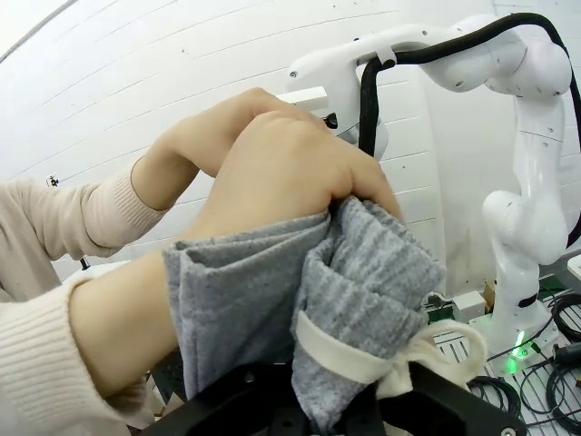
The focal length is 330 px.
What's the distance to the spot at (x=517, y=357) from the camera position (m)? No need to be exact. roughly 0.6 m
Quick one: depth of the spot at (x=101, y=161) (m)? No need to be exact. roughly 1.8 m
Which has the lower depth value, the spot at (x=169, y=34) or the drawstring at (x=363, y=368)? the drawstring at (x=363, y=368)
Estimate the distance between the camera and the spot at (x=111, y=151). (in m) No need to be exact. roughly 1.8 m
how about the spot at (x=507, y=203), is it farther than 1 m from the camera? no
